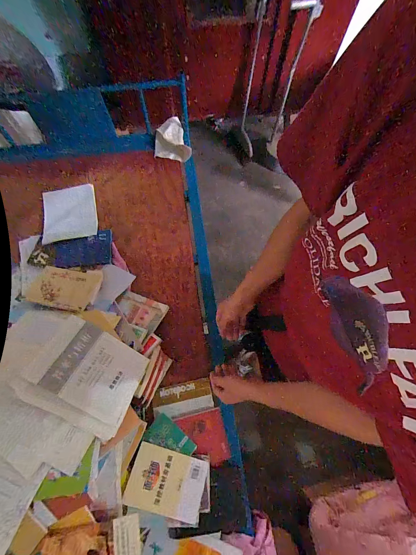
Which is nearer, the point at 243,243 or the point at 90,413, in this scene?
the point at 90,413

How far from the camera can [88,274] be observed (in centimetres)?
90.3

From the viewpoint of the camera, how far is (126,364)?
727 mm

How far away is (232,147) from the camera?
70.1 cm

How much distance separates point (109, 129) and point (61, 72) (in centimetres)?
26.9

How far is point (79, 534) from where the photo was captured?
0.553 meters

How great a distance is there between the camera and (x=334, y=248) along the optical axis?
11.30 inches

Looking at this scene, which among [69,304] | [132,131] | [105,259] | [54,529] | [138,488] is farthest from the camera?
[132,131]

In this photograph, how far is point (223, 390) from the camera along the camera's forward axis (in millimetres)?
587

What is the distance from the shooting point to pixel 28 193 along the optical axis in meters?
0.995

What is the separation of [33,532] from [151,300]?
0.614 metres

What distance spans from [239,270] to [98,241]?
1.790ft

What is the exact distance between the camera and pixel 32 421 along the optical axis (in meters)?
0.586

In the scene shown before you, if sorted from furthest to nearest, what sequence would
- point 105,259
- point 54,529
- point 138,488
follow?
point 105,259
point 138,488
point 54,529

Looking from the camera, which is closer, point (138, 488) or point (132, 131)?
point (138, 488)

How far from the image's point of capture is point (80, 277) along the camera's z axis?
892mm

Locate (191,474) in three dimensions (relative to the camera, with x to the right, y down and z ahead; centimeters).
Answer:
(-4.6, 56.4, 73.0)

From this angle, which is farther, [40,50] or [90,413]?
[40,50]

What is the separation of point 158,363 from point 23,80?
994 mm

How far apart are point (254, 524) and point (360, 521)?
0.313 m

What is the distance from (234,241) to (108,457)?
0.718 m

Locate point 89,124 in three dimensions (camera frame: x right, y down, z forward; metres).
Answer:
(-0.464, -0.595, 0.994)

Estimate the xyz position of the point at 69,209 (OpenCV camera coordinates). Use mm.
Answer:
(-536, -264, 988)
